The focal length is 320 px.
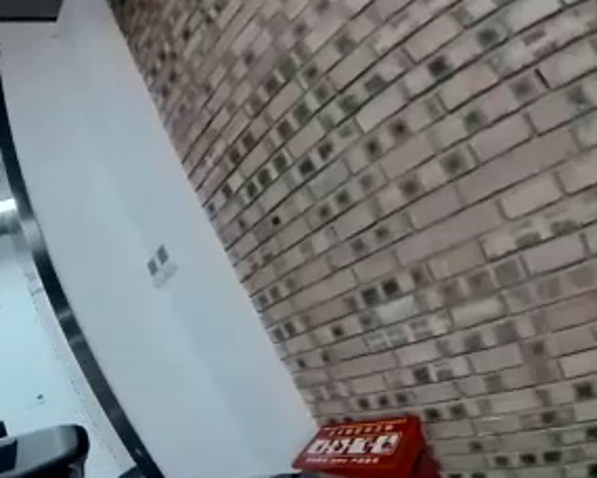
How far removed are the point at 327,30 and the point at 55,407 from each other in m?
3.924

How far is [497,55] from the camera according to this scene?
52.6 centimetres

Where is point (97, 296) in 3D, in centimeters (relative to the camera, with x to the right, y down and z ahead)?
(-63.8, 15.7, 90.2)

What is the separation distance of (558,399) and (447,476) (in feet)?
1.376

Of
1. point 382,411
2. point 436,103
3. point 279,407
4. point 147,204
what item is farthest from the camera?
point 147,204

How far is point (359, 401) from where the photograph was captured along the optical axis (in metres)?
0.854

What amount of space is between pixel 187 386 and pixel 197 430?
0.152 m

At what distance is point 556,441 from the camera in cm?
51.3

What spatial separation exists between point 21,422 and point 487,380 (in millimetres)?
3981

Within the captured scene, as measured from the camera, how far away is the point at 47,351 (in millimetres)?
2840

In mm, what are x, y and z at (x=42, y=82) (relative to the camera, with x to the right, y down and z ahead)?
(-981, -666, 1049)

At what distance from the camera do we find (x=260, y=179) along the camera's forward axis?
930 millimetres

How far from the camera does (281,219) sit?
0.912m

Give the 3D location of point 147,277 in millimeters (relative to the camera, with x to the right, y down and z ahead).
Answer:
(-522, 118, 1040)

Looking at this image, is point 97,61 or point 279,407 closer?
point 279,407

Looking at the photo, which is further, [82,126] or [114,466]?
[114,466]

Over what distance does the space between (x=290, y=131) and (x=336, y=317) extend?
513 mm

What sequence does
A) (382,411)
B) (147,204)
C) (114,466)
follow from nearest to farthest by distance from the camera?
(382,411), (147,204), (114,466)

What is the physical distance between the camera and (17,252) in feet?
10.257

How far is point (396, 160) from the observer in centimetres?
68.6

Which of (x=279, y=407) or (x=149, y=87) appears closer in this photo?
(x=279, y=407)

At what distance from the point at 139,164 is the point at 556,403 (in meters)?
1.415

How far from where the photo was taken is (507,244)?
56.7 centimetres
